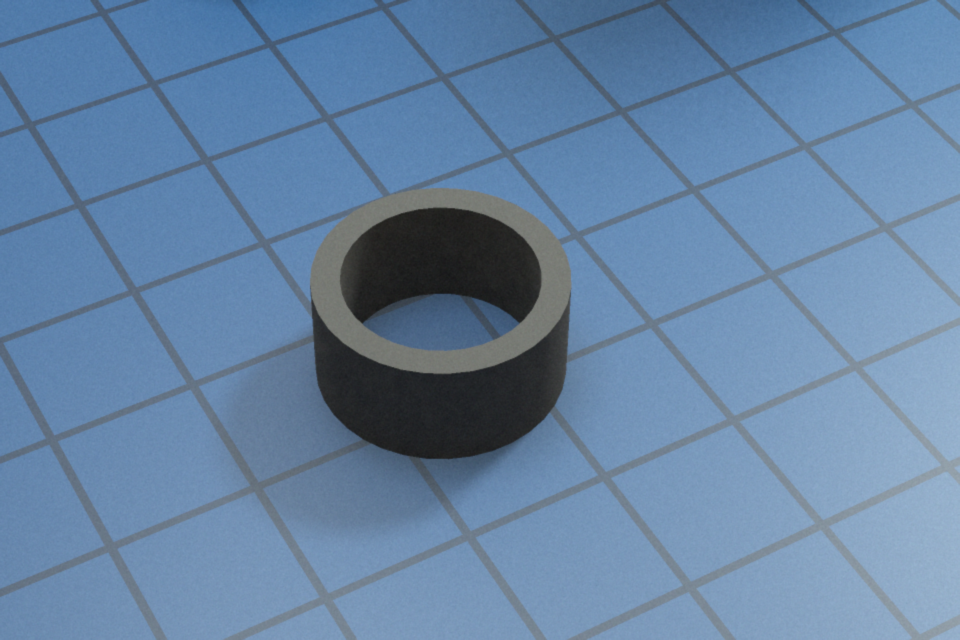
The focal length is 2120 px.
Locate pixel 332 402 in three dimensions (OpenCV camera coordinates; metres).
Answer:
(-0.056, 0.031, 0.807)

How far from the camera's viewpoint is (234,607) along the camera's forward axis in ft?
2.457

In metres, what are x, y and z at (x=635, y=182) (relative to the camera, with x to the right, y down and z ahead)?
(0.066, -0.059, 0.905)

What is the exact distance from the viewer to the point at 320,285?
2.600 feet

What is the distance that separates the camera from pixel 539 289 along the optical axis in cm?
80.8

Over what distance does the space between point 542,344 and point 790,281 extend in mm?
138

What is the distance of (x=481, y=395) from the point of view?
0.775 meters

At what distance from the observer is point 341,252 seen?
2.640 feet

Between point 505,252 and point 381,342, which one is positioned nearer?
point 381,342

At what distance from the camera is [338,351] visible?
30.69 inches

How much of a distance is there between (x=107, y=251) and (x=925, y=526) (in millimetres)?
347

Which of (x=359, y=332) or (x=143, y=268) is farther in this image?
(x=143, y=268)

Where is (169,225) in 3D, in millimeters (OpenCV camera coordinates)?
(-129, -39, 883)

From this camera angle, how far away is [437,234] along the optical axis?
0.833 meters

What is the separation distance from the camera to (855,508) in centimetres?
78.3

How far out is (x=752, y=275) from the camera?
86.7cm

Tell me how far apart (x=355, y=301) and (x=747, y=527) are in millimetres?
177

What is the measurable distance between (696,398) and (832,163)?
15.2 cm

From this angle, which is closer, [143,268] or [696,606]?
[696,606]

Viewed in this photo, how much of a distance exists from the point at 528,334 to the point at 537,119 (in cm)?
18.2

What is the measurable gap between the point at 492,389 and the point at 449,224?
8.5 centimetres
